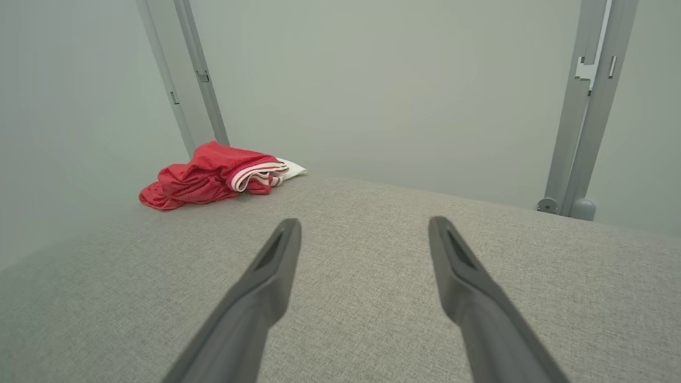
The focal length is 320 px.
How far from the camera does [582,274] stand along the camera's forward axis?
26.2 cm

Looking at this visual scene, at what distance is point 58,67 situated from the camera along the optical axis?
721 millimetres

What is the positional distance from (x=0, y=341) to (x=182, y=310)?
0.19 meters

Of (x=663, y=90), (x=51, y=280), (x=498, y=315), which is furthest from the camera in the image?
(x=663, y=90)

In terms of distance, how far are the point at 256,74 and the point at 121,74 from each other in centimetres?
34.1

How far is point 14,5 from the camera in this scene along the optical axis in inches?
25.17

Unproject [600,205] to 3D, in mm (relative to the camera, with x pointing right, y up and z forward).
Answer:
(511, -27, 599)

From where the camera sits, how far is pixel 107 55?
80.0 cm

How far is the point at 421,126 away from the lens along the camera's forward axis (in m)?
0.73

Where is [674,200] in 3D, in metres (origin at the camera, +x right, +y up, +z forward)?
(0.593, -0.016, 0.524)

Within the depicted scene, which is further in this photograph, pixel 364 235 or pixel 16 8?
pixel 16 8

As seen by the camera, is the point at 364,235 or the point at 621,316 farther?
the point at 364,235

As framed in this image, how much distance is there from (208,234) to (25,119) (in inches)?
25.22

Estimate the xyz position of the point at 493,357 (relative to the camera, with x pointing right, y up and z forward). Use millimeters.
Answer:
(30, -33, 61)

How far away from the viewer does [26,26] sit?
0.66 metres

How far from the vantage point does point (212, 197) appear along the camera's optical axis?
46.9cm

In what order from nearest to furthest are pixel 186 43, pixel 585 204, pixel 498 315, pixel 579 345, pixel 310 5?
pixel 498 315 < pixel 579 345 < pixel 585 204 < pixel 310 5 < pixel 186 43

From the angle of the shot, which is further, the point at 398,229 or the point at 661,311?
the point at 398,229

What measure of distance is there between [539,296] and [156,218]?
0.47 meters

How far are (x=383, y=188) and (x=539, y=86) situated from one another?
367 mm

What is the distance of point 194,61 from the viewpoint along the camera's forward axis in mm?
987

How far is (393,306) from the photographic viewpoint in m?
0.25

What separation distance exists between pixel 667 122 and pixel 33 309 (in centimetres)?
90.7
